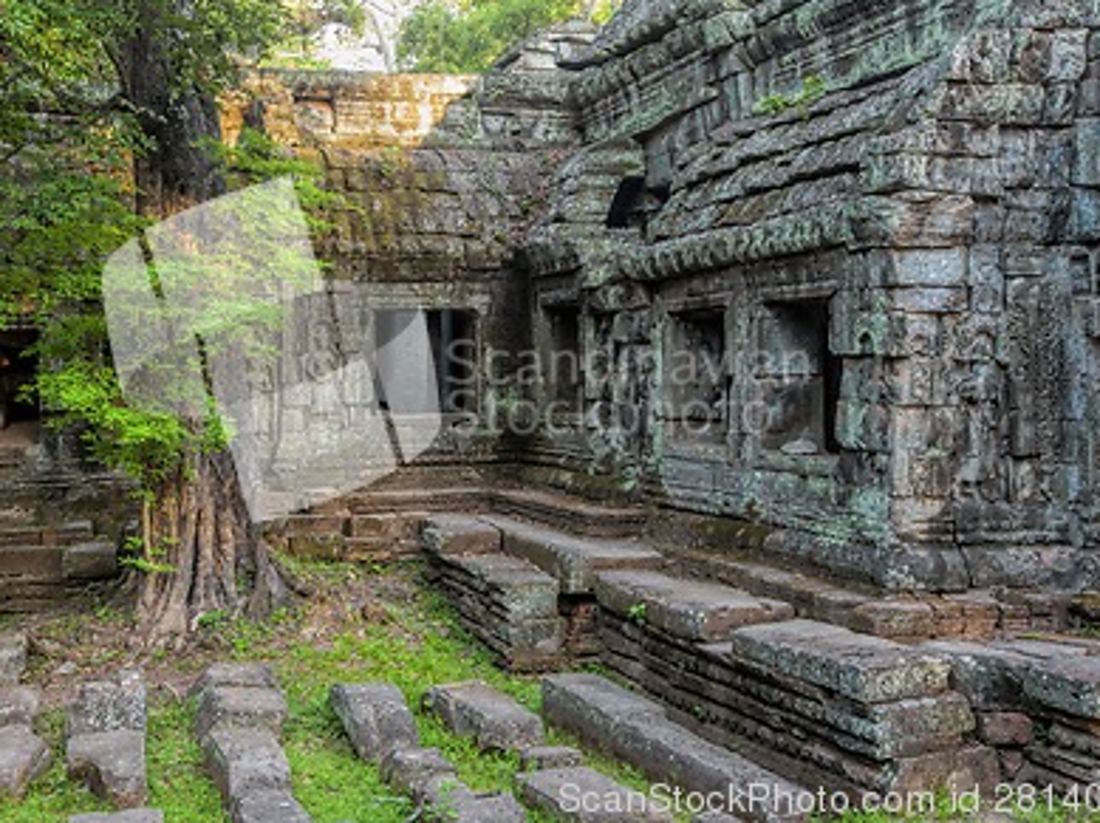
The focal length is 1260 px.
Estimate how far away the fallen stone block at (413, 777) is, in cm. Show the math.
Edge pixels: (381, 773), (456, 773)
Actual size: about 36.6 cm
Size in the image = 456 - 381 = 75 px
Depth = focal length * actual size / size in the image = 1260 * 36.6 / 75 = 614.9 cm
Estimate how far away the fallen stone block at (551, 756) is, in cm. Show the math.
Edge pixels: (519, 761), (582, 753)
Actual size: about 31.7 cm
Size in the image = sqrt((582 - 519)^2 + (761 - 753)^2) = 64 px
Depth = focal length * actual size / size in the image = 1260 * 31.7 / 64 = 624.1 cm
